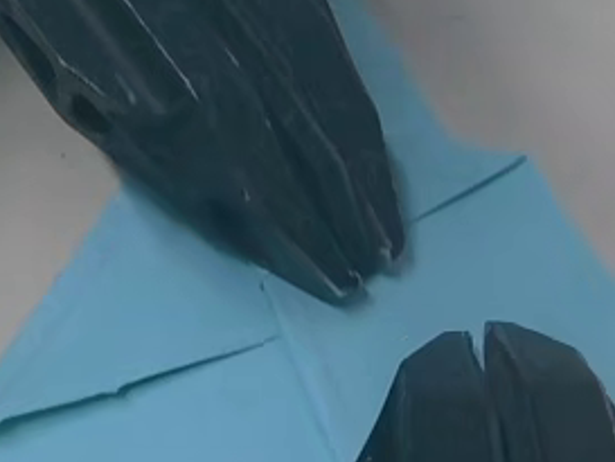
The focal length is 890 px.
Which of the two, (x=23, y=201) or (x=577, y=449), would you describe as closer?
(x=577, y=449)

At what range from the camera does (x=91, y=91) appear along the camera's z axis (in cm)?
9.9

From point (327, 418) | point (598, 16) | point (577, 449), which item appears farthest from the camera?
point (598, 16)

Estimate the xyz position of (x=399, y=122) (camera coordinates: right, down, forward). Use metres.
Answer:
(0.014, -0.016, 0.128)

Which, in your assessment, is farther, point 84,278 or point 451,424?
point 84,278

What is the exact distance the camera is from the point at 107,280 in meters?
0.117

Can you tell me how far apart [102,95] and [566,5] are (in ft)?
0.258

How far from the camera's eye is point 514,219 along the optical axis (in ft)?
0.376

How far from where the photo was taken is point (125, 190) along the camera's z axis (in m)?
0.127

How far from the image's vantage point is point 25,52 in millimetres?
106

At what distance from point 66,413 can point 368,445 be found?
0.047 m

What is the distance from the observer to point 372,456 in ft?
0.241

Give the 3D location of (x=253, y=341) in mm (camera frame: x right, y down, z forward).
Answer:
(-6, 13, 109)

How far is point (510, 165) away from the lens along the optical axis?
0.122 metres

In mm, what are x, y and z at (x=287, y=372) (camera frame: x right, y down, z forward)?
(-2, 17, 106)

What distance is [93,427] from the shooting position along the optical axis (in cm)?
10.7

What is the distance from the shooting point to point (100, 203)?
127mm

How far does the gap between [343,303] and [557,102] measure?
0.153 feet

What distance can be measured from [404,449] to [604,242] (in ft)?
0.190

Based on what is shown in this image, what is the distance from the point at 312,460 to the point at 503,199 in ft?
0.143

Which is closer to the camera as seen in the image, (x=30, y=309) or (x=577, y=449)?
(x=577, y=449)

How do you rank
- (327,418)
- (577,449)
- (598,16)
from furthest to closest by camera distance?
(598,16) > (327,418) > (577,449)

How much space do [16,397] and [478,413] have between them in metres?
0.063
